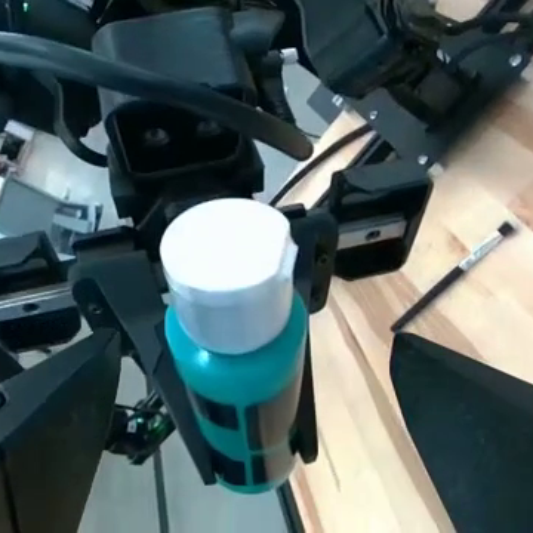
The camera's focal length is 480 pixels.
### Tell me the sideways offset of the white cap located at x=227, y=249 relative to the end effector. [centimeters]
left: 0.8 centimeters

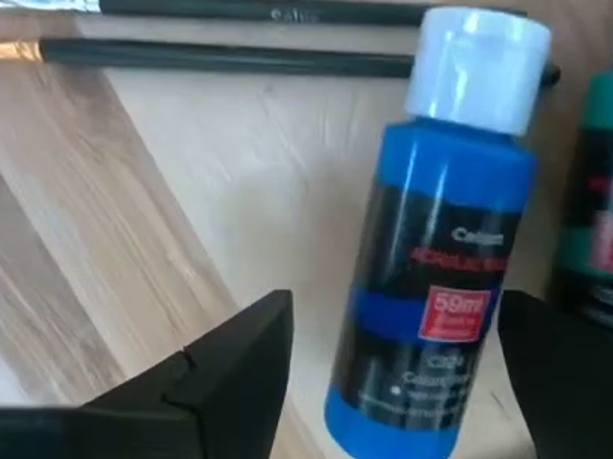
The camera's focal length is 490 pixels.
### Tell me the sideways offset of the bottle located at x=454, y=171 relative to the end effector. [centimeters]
right: 0.7 centimeters

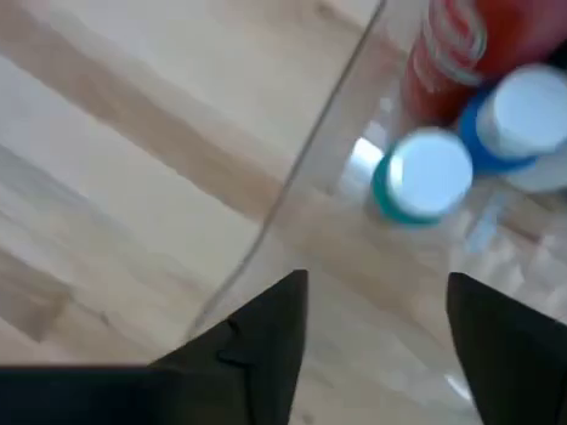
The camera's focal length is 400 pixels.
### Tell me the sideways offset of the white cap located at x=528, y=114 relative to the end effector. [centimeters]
right: 4.9 centimeters

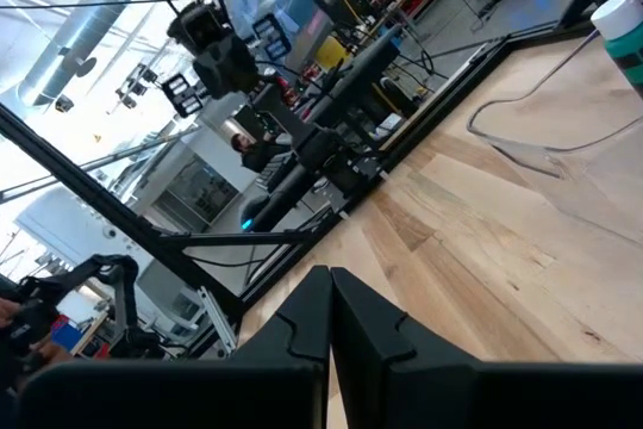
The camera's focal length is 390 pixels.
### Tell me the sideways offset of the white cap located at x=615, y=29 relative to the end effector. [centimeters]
right: 23.4 centimeters

